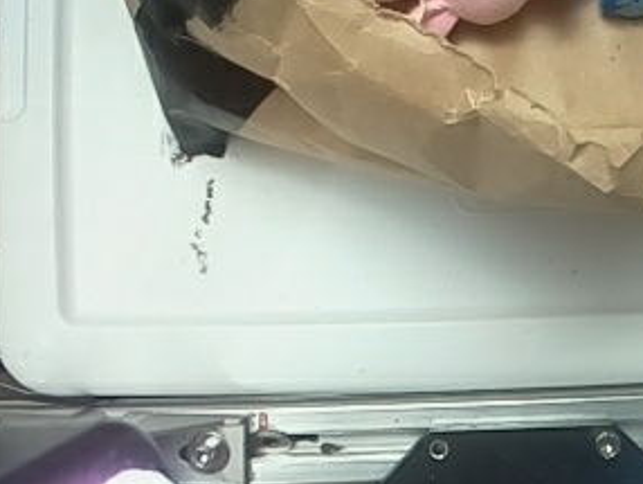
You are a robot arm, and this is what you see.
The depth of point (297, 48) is 18.4 centimeters.
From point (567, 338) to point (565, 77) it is 10.3 centimeters.
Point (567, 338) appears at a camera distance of 28.3 centimeters.
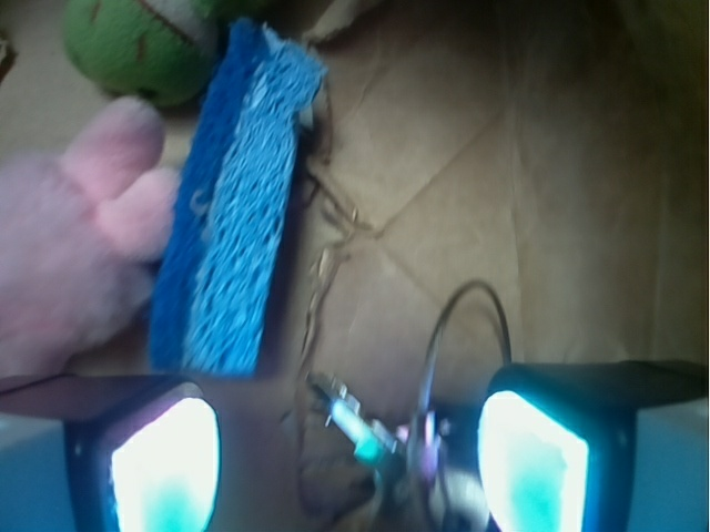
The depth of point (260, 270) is 7.3 centimeters.
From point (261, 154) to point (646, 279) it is 9.3 centimeters.
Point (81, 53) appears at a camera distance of 7.7 centimeters.
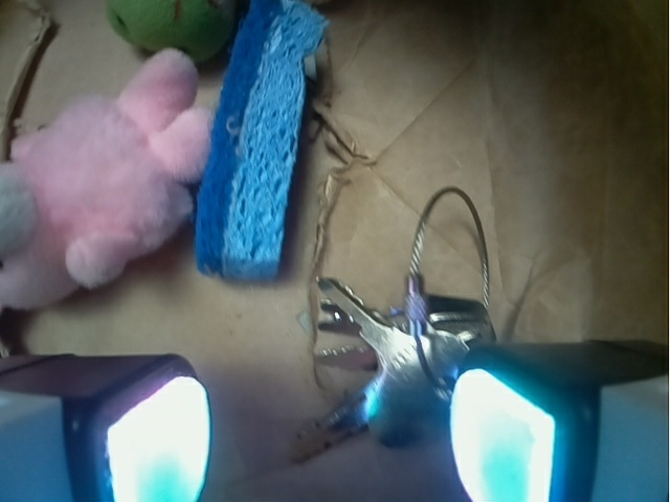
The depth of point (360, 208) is 11.2 centimeters.
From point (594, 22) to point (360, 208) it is 8.9 centimeters.
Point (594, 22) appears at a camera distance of 9.0 centimeters.
